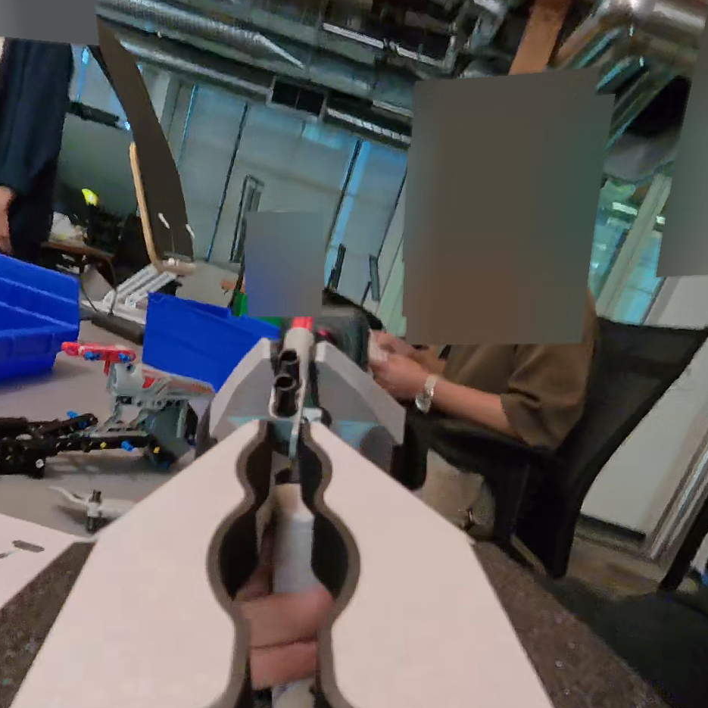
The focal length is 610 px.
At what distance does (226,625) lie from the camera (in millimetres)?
74

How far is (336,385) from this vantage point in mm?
163

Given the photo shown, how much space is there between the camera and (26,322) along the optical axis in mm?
673

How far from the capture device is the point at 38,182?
2.008m

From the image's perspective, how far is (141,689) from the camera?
63 mm

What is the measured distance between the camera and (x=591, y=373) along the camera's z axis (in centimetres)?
154.7

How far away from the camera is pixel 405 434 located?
219 mm

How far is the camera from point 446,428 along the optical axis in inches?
46.18

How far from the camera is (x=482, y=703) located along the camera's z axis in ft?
0.218

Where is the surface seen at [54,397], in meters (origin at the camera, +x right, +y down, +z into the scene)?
(-0.294, 0.045, 0.571)
